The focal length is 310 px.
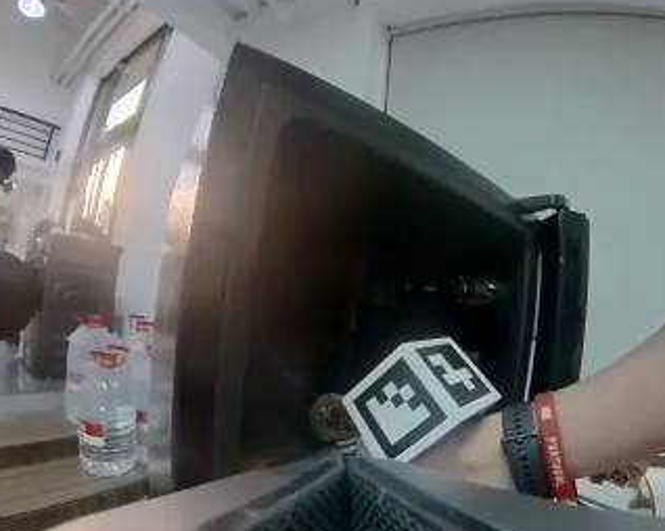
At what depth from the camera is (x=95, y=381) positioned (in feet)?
3.82

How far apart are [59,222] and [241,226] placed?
722.5cm

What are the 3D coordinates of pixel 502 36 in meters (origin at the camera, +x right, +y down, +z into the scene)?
(0.960, -1.360, 1.525)

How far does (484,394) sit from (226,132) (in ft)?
0.76

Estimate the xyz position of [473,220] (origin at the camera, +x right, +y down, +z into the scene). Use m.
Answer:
(0.154, -0.052, 0.330)

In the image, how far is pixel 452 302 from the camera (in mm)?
403

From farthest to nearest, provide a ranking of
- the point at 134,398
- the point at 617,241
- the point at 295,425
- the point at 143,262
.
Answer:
the point at 143,262, the point at 134,398, the point at 617,241, the point at 295,425

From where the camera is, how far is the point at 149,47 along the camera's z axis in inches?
190.95

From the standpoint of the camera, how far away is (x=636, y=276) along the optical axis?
3.385ft

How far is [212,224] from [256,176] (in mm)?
39

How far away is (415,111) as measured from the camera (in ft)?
5.60

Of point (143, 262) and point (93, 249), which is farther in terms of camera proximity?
point (143, 262)

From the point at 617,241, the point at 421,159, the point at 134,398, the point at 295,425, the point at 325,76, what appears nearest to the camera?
the point at 421,159

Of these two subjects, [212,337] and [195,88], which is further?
[195,88]

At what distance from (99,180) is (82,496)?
4.91 m

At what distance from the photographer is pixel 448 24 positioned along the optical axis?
1710mm

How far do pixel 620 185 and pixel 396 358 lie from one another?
5.296 ft

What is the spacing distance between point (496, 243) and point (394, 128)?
215mm

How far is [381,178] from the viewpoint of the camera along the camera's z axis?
27.2cm

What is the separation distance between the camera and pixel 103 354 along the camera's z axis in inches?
46.80

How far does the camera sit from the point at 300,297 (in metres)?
0.54

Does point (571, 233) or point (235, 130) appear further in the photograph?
point (571, 233)

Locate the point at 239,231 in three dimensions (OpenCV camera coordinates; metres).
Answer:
(-0.053, -0.020, 0.178)
